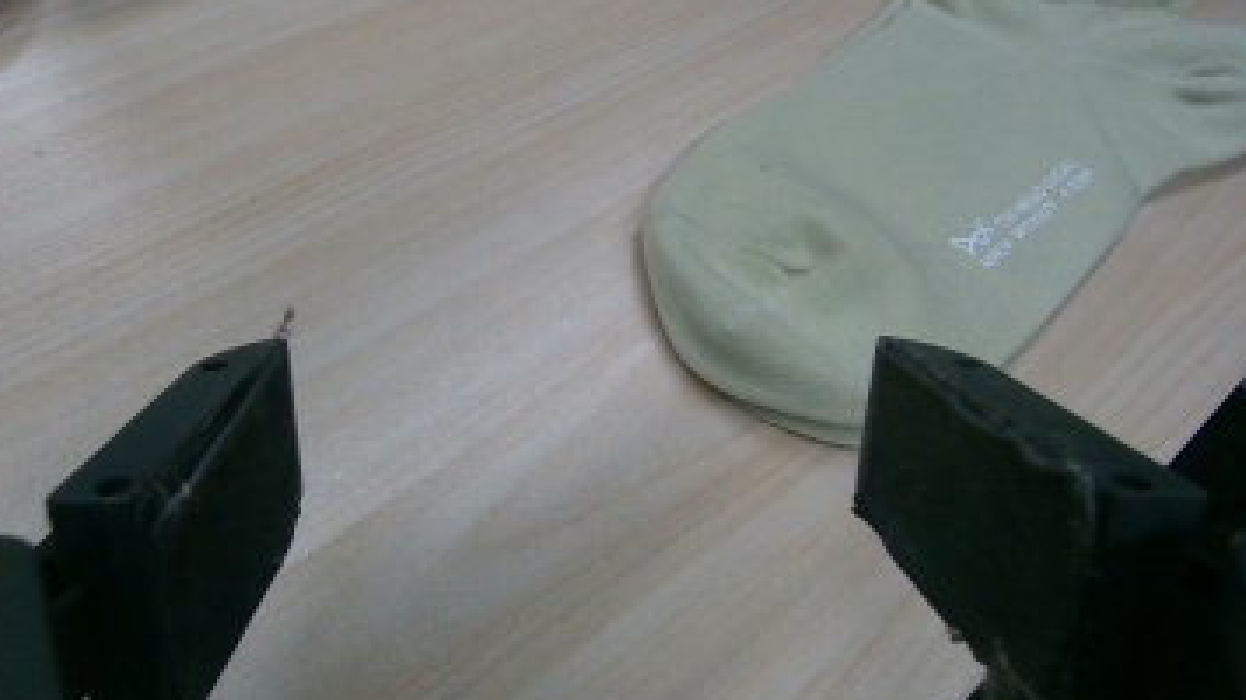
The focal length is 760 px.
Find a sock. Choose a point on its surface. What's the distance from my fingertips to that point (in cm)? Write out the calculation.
Where the fingertips would meet: pixel (586, 376), depth ≈ 11.4 cm
Sock: pixel (901, 204), depth ≈ 17.5 cm
Forward = object depth - fingertip depth = 17.5 - 11.4 = 6.1 cm
Right of the fingertips ≈ 7.8 cm
Down from the fingertips ≈ -3.6 cm
Straight-line distance = √(forward² + right² + down²) = √(6.1² + 7.8² + (-3.6)²) = 10.5 cm
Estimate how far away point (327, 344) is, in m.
0.141
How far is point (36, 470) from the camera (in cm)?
12.3
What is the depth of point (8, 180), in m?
0.151
